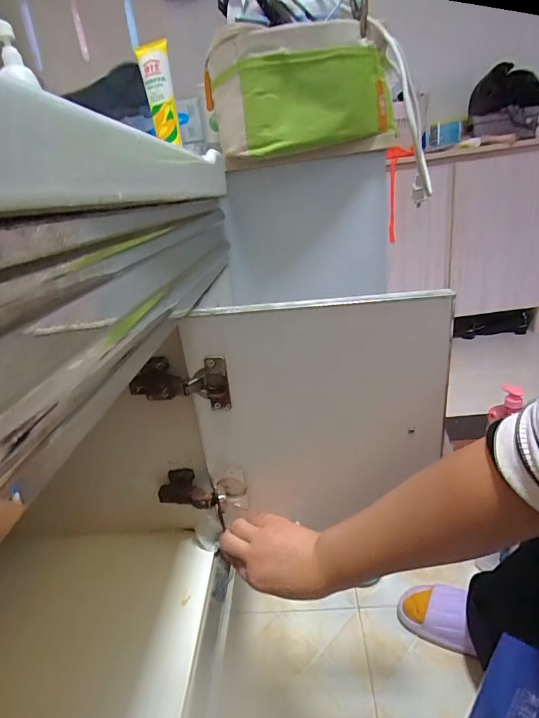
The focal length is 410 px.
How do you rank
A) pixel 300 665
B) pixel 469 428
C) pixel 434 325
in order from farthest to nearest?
pixel 469 428
pixel 300 665
pixel 434 325

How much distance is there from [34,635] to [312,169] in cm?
68.0

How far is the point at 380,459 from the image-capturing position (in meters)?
0.470

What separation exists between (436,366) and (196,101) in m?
0.628

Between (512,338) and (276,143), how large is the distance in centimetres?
166.4

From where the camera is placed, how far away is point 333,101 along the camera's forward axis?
1.729 feet

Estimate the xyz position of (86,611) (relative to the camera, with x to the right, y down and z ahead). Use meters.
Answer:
(-0.205, 0.283, 0.458)

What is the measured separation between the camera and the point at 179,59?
2.848ft

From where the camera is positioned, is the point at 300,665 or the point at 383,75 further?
the point at 300,665

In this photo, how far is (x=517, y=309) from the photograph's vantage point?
70.37 inches

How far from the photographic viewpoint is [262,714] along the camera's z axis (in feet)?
2.026

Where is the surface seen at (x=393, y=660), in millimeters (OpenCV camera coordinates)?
(205, 500, 679)

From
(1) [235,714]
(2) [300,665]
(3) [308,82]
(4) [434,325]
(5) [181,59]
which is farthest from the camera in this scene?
(5) [181,59]

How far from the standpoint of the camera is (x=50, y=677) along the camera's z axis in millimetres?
411

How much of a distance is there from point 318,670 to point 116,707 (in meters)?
0.392

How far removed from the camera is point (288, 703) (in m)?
0.632

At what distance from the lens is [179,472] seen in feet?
1.555

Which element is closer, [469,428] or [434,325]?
[434,325]

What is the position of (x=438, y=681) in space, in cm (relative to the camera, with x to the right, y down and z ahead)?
(26.6, 50.8, 64.4)

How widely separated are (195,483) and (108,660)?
0.654 feet

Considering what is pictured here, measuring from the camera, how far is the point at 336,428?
461 mm

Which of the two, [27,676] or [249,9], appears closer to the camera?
[27,676]

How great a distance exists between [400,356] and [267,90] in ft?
1.265
